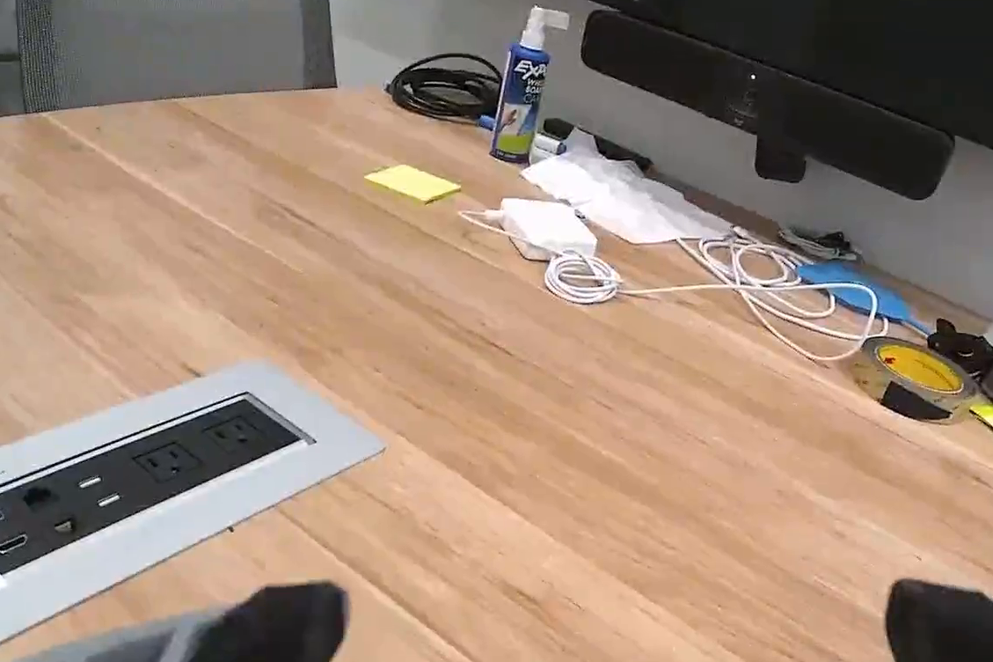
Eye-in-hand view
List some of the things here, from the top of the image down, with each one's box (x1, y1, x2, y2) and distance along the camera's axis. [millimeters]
1. blue spray bottle: [490, 6, 569, 165]; 1024 mm
2. black soundbar: [580, 9, 954, 199]; 940 mm
3. black coiled cable: [388, 52, 502, 122]; 1290 mm
4. white power adapter: [496, 198, 597, 261]; 825 mm
5. white cable: [459, 210, 882, 364]; 945 mm
6. yellow tape roll: [848, 336, 975, 422]; 752 mm

